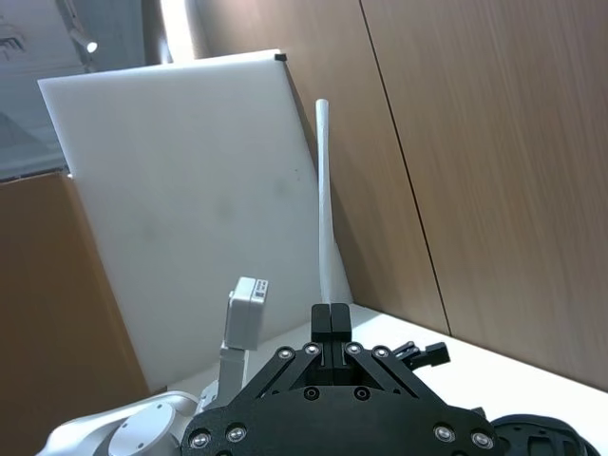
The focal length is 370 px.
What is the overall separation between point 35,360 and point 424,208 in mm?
820

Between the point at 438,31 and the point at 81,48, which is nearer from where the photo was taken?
the point at 438,31

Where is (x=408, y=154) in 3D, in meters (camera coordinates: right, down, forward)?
(0.177, -0.128, 0.645)

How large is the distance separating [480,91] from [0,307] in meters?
0.922

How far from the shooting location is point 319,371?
148 mm

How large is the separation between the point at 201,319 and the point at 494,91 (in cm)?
75.5

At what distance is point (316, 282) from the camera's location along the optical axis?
100.2 cm

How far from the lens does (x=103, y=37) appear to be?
118.22 inches

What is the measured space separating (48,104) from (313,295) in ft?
2.442

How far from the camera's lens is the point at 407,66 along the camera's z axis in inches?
22.90

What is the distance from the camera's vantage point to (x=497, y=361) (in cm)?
57.0

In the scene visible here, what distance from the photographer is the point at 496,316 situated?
22.45 inches

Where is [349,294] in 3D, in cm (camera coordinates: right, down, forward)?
(12.0, 18.5, 103.4)

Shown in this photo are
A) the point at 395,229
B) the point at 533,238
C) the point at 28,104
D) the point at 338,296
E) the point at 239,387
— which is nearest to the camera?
the point at 239,387

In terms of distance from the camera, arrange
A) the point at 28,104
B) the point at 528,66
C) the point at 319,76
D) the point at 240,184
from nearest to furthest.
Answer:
the point at 528,66
the point at 319,76
the point at 240,184
the point at 28,104

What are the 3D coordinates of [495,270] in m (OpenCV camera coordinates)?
(0.279, 0.062, 0.546)

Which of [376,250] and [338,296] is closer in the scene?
[376,250]

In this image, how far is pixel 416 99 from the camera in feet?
1.923

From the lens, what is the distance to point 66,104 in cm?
78.0

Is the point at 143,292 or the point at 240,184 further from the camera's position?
the point at 240,184

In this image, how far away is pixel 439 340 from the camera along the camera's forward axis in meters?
0.686

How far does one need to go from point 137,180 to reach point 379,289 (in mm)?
609

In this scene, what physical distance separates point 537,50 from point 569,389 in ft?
1.349
